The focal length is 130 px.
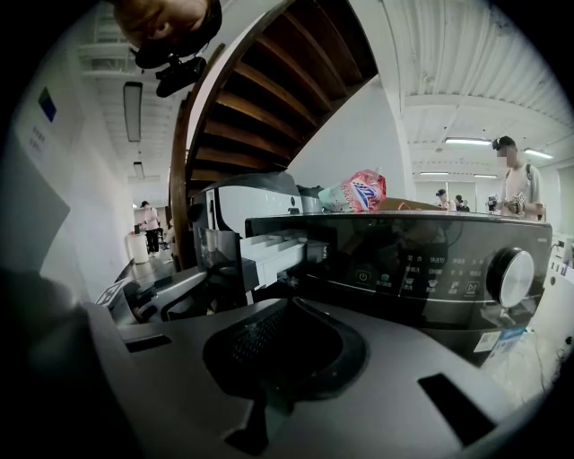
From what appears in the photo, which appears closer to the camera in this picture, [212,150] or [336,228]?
[336,228]

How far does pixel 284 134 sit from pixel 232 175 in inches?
33.83

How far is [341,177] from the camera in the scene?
1.568 metres

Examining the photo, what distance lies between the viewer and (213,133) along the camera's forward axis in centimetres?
100.6

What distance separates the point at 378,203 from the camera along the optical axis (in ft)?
1.687

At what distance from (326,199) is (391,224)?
1.239 ft

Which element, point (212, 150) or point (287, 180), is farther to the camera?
point (212, 150)

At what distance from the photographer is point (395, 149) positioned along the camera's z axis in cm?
114.7

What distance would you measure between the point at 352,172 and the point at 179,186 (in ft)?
6.552

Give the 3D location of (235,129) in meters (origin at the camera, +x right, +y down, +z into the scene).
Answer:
(-0.559, -1.017, 1.155)

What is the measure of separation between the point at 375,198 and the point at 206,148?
1558 mm

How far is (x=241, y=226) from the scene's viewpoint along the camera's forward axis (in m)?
0.601

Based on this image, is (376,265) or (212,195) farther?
(212,195)

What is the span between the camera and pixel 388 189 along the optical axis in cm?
128.9

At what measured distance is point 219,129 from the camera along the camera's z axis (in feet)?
3.389

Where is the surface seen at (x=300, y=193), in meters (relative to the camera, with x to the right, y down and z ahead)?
(0.103, -0.339, 1.265)

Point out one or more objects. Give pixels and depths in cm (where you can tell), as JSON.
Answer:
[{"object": "snack bag", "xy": [363, 190], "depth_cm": 45.3}, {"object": "control panel", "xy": [413, 264]}, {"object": "drawer", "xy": [270, 251]}]

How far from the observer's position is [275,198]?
63.5 cm
